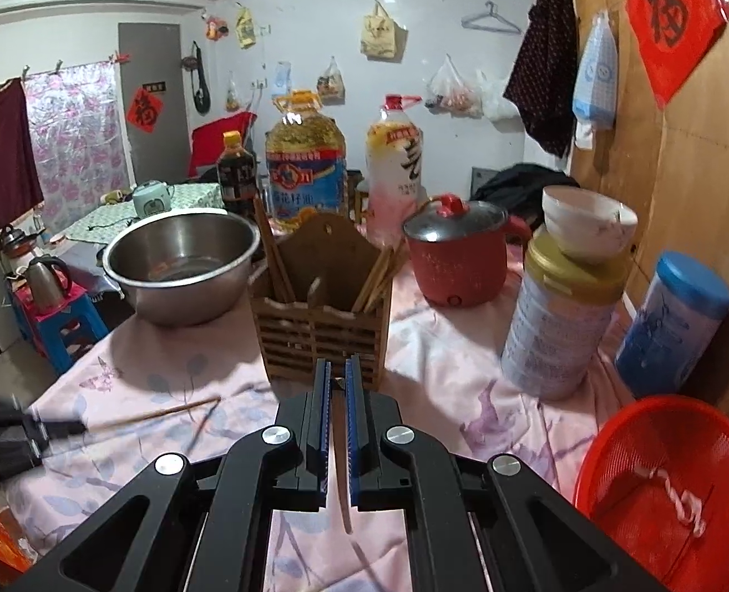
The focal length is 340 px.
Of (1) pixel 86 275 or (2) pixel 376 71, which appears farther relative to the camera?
(2) pixel 376 71

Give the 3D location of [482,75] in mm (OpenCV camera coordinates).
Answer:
(874, -1547, 1963)

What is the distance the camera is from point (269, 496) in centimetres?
6.6

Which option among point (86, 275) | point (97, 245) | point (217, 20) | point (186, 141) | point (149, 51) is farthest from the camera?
point (186, 141)

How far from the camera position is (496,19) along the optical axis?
1.676m

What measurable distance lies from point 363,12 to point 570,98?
1.891 meters

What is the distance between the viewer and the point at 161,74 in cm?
218.9

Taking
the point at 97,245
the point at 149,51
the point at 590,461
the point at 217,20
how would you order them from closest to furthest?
the point at 590,461 < the point at 97,245 < the point at 149,51 < the point at 217,20

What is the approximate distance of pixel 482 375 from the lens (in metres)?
0.416

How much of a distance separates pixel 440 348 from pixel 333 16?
2.713 m

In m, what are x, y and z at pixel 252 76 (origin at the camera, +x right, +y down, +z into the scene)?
(-0.954, -1.920, 2.422)

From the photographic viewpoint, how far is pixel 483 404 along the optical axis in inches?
14.85

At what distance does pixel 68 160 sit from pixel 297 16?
2099 mm

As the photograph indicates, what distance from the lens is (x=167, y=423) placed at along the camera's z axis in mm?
336

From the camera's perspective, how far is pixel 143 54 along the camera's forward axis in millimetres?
1895

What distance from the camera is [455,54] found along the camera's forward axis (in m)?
1.932

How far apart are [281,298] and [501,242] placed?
1.060ft

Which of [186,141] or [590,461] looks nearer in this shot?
[590,461]

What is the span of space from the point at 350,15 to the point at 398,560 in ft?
9.562

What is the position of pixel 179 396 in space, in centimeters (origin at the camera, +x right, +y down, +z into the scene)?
(-23.1, 13.1, 37.4)

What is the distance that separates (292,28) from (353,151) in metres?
1.217

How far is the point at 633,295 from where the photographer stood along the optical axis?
0.561m

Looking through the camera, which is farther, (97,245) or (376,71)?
(376,71)
